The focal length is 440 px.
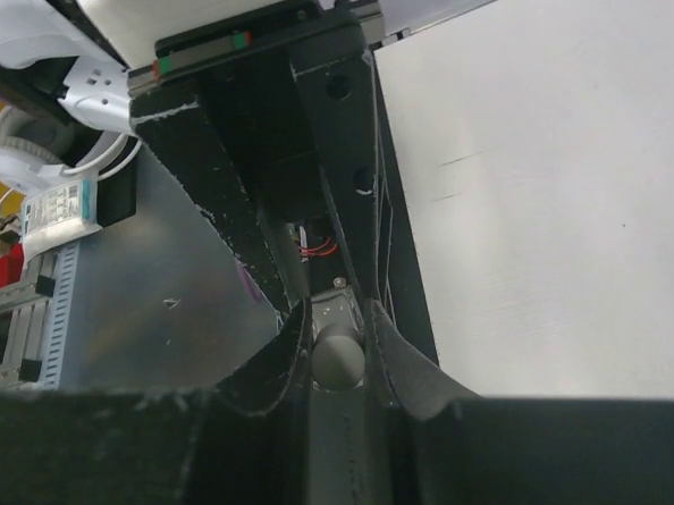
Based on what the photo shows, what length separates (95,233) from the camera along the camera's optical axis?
66.7cm

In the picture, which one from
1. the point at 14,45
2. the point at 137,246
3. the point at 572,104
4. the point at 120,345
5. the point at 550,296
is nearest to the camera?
the point at 14,45

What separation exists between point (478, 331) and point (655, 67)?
1.044 ft

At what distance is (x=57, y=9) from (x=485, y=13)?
0.47 metres

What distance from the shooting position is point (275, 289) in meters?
0.16

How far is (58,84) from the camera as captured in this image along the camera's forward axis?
15.27 inches

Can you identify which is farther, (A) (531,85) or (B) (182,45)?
(A) (531,85)

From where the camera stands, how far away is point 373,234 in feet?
0.50

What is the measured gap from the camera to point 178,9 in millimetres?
121

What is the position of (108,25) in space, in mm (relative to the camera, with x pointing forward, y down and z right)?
(121, -61, -62)

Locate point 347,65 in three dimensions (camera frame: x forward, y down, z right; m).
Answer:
(0.119, -0.050, 0.003)

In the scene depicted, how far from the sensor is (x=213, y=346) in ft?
1.67

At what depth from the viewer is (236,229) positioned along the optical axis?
0.15 m

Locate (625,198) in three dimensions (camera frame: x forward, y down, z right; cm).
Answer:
(39.8, -5.0, 26.5)

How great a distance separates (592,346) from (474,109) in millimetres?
281

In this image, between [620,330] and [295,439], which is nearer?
[295,439]

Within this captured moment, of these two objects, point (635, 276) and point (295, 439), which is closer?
point (295, 439)

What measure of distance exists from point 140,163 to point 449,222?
489 mm

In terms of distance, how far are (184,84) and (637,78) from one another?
0.48 meters

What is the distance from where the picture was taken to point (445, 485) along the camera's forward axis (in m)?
0.04

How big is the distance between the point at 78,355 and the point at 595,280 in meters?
0.62

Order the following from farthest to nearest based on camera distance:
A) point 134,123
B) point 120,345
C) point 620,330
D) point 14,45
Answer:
point 120,345, point 620,330, point 14,45, point 134,123

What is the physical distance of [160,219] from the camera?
2.040 ft
